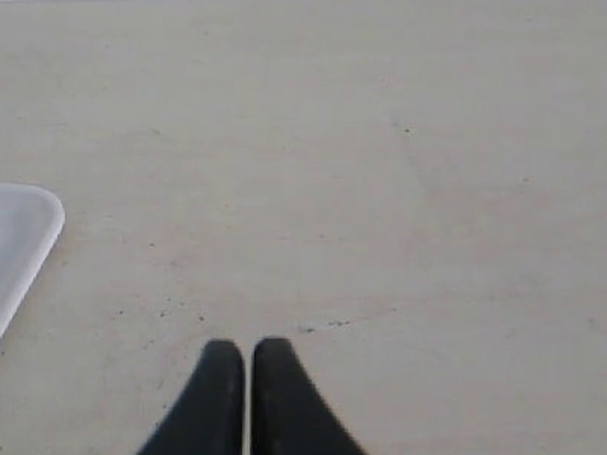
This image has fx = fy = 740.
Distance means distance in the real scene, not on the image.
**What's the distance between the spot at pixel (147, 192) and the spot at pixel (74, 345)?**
11 centimetres

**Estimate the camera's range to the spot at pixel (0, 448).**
29 centimetres

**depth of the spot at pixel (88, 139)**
46 centimetres

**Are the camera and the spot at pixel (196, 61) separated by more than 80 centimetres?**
no

